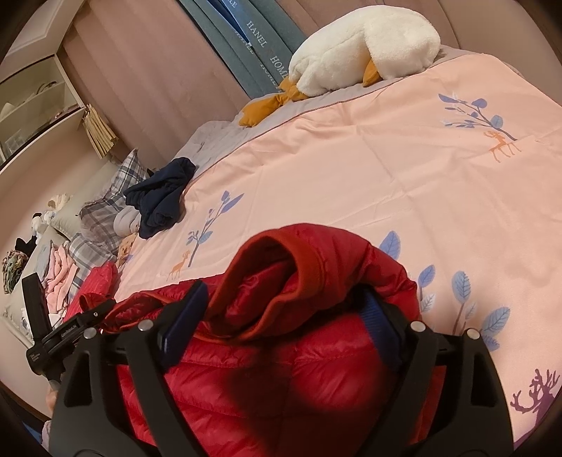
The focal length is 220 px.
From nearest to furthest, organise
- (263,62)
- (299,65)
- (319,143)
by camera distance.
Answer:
(319,143), (299,65), (263,62)

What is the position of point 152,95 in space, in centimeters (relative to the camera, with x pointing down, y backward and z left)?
(-85.1, -105.9, 85.9)

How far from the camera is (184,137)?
4.209 feet

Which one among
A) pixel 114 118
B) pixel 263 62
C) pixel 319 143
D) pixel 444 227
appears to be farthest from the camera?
pixel 114 118

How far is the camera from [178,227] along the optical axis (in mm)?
594

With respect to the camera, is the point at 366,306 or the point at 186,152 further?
the point at 186,152

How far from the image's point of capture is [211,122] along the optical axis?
47.75 inches

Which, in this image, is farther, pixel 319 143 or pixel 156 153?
pixel 156 153

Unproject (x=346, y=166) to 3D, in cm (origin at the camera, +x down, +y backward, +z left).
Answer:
(-9.4, -33.2, -10.6)

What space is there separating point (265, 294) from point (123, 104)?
173.5cm

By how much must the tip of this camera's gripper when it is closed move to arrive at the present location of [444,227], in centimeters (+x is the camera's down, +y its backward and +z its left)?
(-3.3, -3.6, -15.6)

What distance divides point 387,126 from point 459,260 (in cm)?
29.9

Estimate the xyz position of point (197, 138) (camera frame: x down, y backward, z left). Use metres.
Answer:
(-0.510, -1.156, 0.502)

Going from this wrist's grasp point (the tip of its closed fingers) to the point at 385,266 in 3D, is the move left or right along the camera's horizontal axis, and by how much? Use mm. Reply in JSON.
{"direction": "right", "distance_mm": 52}

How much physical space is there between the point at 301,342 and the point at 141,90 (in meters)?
1.636

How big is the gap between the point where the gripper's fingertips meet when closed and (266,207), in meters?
0.264

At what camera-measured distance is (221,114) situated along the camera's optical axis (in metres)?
1.174

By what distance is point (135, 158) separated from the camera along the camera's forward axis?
110.4cm

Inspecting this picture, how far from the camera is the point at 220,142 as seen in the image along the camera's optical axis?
0.845 metres

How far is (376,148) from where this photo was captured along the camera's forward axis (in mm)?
315

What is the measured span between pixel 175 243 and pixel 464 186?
23.81 inches

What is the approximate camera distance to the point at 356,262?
0.094 meters

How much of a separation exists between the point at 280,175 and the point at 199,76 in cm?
105.8

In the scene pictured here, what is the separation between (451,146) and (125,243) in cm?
110.1

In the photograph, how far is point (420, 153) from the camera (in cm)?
24.6

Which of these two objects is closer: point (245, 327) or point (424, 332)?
point (424, 332)

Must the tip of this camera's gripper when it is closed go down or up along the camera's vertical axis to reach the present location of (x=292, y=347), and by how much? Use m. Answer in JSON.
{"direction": "down", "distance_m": 0.046}
